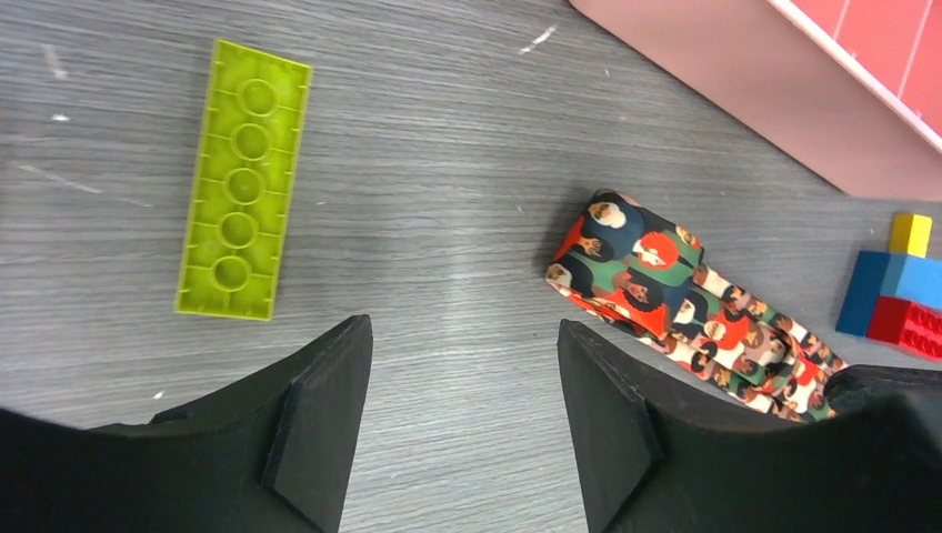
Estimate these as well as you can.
If you stood where the camera is, facing the same way, which way, right or left, would you turn your head to look straight at the wooden block at (911,224)? Answer in JSON.
Answer:
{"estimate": "right"}
After applying np.flipud to the image, which would appear higher, the wooden block at (911,224) or the red block at (908,322)? Answer in JSON.
Answer:
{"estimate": "the red block"}
